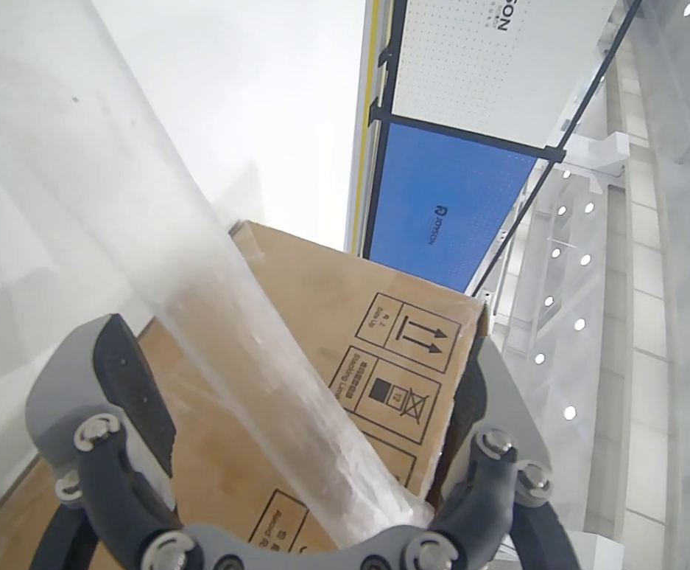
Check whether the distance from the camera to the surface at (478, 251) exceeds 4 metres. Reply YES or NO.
NO
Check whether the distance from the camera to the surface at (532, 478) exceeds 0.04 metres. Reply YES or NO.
YES
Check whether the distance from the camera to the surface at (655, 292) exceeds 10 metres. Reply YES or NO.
NO
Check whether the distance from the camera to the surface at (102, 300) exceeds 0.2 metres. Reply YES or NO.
NO
